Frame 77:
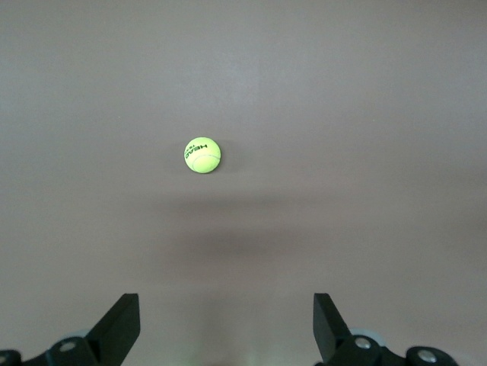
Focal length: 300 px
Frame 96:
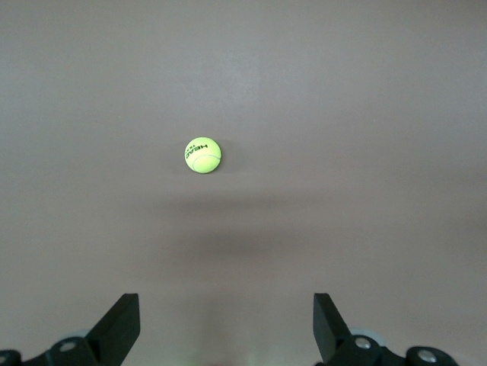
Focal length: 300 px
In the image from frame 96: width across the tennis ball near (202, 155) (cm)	7
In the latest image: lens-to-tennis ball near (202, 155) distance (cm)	52
